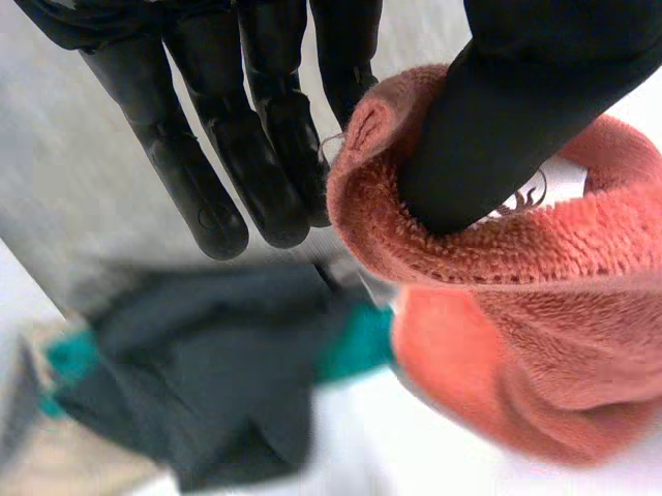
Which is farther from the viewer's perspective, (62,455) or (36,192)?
(36,192)

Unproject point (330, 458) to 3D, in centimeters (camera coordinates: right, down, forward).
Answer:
(-0.1, 14.4, 28.1)

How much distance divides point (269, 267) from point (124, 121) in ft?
1.417

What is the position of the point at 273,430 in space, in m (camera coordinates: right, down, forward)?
(-0.040, 0.123, 0.278)

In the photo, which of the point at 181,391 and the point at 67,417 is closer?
the point at 181,391

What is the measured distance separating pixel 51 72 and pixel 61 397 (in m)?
0.448

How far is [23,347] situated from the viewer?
49.6 cm

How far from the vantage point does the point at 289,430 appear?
0.282m

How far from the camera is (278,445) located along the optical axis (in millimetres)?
277

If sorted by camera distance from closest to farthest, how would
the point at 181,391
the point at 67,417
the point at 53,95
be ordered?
the point at 181,391, the point at 67,417, the point at 53,95

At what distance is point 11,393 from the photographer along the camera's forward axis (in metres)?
0.449

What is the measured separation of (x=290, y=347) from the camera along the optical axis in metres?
0.312

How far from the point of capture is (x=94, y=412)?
337 mm

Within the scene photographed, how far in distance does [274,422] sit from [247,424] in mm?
18

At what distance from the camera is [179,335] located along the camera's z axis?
331mm

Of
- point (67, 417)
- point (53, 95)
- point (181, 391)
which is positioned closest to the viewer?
point (181, 391)

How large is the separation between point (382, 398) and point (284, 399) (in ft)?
0.248

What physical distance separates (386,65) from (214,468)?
0.639 metres

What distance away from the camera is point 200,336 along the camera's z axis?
1.068 feet

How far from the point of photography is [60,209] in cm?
60.5

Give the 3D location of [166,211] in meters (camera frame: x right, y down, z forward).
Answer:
(-0.267, -0.065, 0.652)

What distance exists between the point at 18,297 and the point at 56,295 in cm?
9.4

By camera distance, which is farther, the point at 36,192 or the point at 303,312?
the point at 36,192
